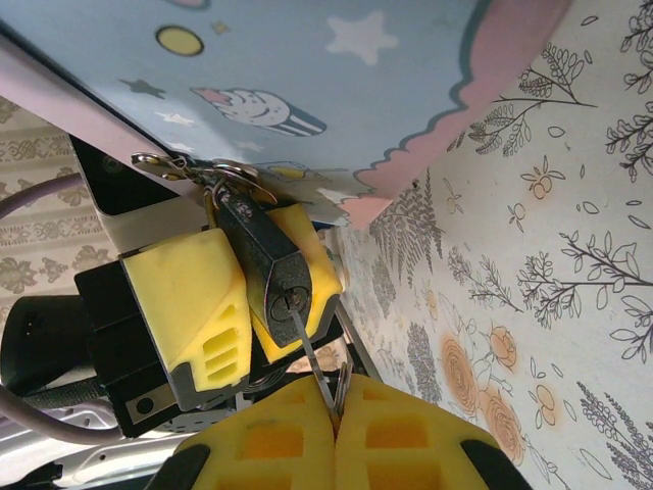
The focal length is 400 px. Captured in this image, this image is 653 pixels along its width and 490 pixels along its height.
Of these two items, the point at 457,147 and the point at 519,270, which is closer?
the point at 519,270

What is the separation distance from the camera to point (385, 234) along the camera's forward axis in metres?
0.308

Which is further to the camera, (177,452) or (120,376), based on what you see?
(120,376)

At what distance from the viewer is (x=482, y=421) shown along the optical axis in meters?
0.188

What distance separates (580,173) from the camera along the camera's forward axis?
10.4 cm

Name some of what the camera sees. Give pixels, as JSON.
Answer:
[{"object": "smooth pastel cartoon tin", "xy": [357, 82]}, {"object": "thin silvery key", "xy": [311, 357]}]

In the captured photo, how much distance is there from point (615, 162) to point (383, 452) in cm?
8.4

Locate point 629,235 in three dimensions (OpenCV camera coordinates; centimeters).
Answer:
(7.0, -0.2, 9.2)

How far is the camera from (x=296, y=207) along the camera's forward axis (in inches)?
4.63

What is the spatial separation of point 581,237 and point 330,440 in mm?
88

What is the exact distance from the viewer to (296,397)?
79 mm

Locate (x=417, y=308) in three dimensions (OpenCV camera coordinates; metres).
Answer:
(0.057, 0.041, 0.257)

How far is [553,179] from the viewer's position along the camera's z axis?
11.4 cm

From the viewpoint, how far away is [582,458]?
12.2cm

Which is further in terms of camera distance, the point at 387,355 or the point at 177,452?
the point at 387,355

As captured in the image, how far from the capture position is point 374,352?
0.424 m

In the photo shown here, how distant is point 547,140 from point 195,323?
11.0 centimetres
